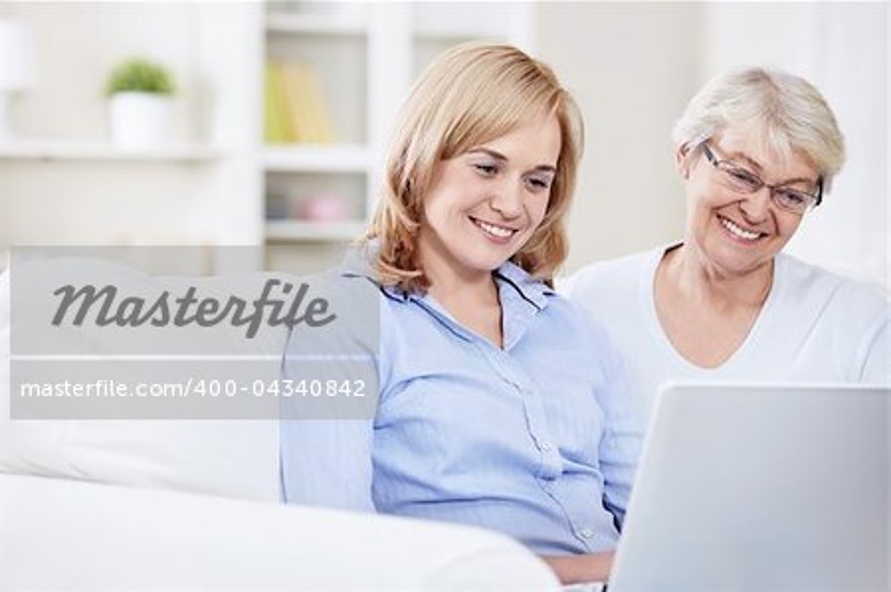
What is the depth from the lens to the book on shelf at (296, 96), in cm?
766.3
